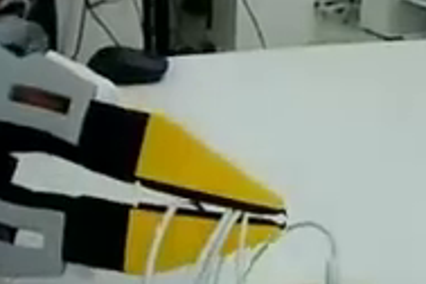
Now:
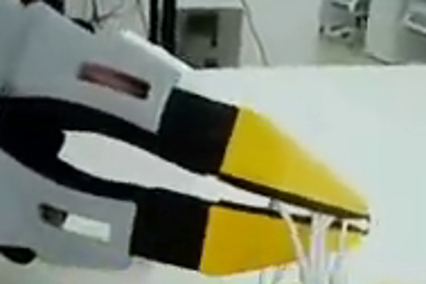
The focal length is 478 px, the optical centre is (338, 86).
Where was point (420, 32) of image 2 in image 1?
[416, 5]
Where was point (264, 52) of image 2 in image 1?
[261, 31]
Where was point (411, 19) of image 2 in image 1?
out of view
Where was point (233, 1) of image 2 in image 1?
out of view
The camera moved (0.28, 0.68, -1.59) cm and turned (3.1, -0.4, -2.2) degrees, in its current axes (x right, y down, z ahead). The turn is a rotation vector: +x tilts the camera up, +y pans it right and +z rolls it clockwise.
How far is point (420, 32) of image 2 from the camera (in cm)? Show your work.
In image 1: (416, 5)
Lens distortion: small
With the camera's turn undone = (416, 5) rotated by (-3.1, 0.4, 2.2) degrees = (421, 34)
Shift in y = 34 − 32 = 2 px, too small to triangulate
Estimated depth ≈ 329.7 cm
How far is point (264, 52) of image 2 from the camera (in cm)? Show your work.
In image 1: (261, 31)
Lens distortion: small
With the camera's turn undone = (261, 31) rotated by (-3.1, 0.4, 2.2) degrees = (266, 54)
Shift in x = 266 − 264 = 2 px, too small to triangulate
Estimated depth ≈ 216.5 cm
